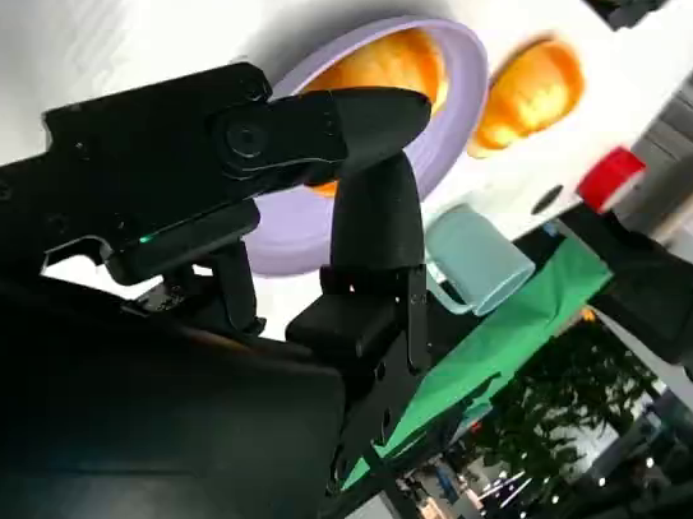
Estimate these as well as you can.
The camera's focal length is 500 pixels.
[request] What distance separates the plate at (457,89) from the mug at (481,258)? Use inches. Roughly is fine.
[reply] 8 in
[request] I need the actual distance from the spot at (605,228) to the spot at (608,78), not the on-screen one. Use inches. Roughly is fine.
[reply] 37 in
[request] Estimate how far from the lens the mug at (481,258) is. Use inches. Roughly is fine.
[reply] 19 in
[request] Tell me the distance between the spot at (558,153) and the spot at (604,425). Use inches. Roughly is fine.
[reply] 174 in
